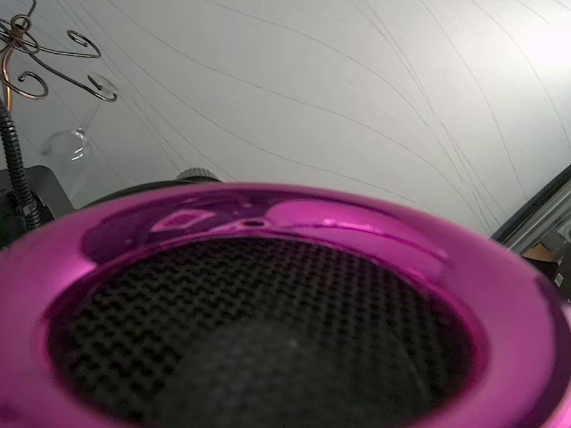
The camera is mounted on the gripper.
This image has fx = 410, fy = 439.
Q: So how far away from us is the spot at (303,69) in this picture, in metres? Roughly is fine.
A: 0.68
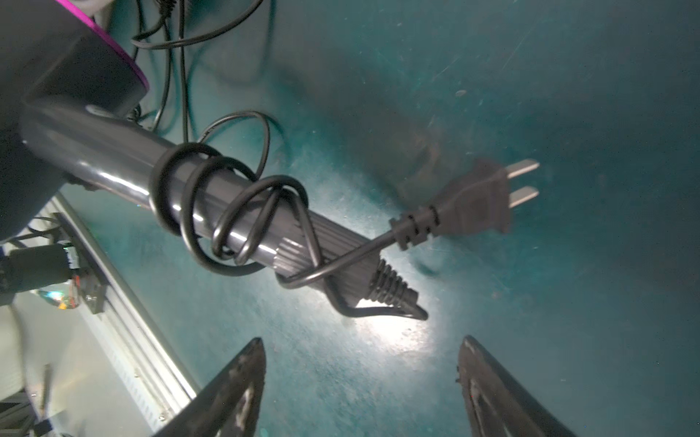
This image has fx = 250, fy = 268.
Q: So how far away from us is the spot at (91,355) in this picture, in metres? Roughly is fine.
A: 0.44
